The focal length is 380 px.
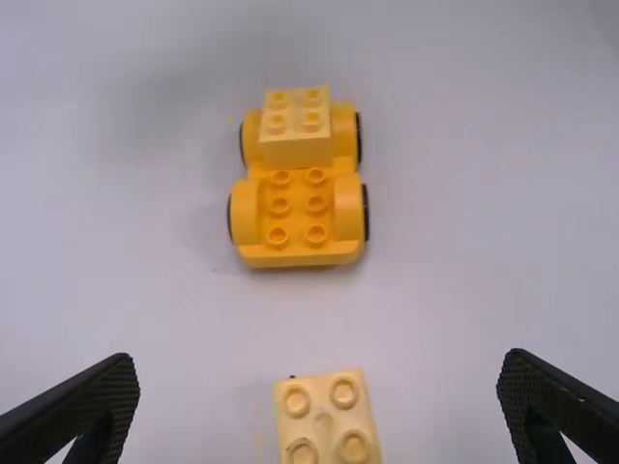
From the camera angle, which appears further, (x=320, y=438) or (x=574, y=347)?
(x=574, y=347)

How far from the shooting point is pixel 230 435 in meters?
0.139

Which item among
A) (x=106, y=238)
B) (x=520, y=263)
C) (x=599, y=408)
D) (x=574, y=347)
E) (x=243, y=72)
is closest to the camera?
(x=599, y=408)

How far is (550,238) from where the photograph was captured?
0.565ft

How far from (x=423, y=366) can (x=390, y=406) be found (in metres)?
0.020

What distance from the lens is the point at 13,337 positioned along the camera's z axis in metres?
0.167

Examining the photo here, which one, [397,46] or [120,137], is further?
[397,46]

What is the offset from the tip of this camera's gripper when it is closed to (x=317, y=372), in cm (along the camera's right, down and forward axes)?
(-0.1, 2.0, 5.4)

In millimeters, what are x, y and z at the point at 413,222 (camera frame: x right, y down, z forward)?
(46, -6, 183)

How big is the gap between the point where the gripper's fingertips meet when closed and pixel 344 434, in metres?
0.035

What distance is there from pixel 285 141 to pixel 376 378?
0.105 m

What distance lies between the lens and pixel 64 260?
0.615 feet

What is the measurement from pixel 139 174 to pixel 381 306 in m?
0.154

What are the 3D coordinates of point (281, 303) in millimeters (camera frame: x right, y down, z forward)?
(-16, 29, 166)

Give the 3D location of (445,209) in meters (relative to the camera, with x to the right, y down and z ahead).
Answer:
(0.063, -0.013, 0.185)

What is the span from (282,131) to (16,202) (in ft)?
0.535

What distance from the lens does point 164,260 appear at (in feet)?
0.598

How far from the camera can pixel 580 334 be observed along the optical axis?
0.148 meters

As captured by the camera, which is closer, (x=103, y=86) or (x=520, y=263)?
(x=520, y=263)

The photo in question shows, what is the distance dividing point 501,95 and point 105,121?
249mm

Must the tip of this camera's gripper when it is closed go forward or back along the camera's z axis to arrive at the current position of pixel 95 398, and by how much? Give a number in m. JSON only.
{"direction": "back", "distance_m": 0.017}

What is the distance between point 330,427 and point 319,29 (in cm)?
26.8

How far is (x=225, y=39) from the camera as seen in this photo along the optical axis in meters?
0.283

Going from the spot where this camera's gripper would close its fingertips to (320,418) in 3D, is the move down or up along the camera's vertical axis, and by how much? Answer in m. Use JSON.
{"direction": "down", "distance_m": 0.024}

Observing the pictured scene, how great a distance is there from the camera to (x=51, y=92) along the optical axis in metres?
0.265

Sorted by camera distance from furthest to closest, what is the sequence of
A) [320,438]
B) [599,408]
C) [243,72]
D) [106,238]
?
[243,72] > [106,238] > [320,438] > [599,408]

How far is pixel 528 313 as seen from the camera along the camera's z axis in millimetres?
155
